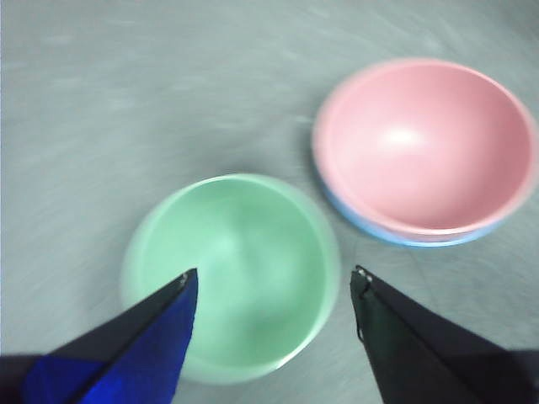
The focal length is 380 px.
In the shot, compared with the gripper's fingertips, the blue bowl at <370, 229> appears higher.
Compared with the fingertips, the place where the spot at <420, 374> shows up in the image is lower.
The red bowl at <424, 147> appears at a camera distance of 14.3 in.
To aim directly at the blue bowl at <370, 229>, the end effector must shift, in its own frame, down.
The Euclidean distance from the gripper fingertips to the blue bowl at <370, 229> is 8.1 in.
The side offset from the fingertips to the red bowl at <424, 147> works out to 5.5 in right.
